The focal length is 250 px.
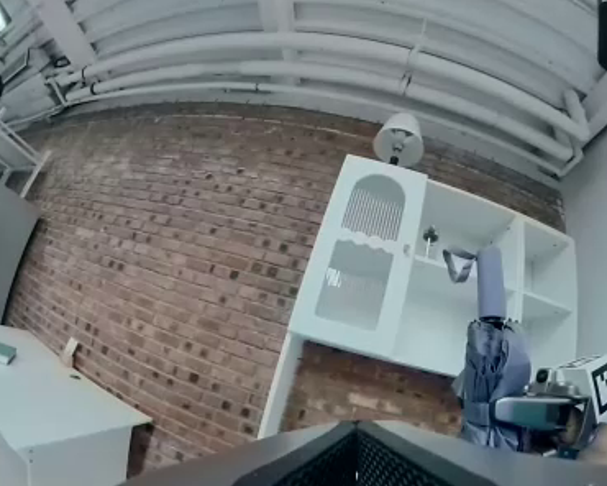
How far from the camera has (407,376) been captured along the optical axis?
805mm

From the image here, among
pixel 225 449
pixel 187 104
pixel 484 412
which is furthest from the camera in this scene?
pixel 187 104

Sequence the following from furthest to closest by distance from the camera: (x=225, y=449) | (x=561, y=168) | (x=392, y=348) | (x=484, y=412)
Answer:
(x=561, y=168) > (x=225, y=449) > (x=392, y=348) > (x=484, y=412)

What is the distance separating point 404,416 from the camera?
739mm

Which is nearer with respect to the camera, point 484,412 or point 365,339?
point 484,412

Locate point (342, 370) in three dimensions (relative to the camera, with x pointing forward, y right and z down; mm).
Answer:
(853, 135, 481)

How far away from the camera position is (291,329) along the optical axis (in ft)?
2.107

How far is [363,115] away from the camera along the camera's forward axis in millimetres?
1460

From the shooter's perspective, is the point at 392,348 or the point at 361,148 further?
the point at 361,148

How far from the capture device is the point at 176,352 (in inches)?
38.28

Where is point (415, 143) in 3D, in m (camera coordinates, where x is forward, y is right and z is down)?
(0.975, 0.447, -0.435)

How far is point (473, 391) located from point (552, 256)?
1.082 metres

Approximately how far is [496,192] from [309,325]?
128.1 cm

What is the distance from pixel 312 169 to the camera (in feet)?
4.266

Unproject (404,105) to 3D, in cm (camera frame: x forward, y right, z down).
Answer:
(127.4, 51.6, -78.2)

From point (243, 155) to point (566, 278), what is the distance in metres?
1.649

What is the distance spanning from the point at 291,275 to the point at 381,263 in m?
0.455

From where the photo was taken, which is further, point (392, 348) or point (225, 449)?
point (225, 449)

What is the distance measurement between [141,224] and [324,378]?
1209 mm

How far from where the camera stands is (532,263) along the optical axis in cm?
87.1

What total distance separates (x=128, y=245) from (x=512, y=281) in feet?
5.702

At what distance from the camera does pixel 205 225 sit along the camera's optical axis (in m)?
1.221

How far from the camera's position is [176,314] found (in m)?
1.046
